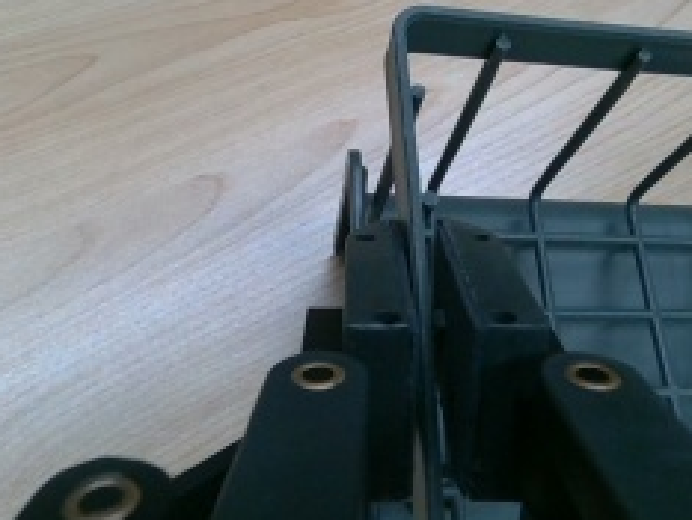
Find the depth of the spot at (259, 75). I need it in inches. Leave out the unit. 9.0
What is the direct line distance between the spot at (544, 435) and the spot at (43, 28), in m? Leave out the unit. 0.224
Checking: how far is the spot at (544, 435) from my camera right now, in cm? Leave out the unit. 7.2
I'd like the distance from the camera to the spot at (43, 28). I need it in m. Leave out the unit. 0.225
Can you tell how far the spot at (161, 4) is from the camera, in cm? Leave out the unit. 23.5
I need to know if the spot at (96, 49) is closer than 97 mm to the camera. No.
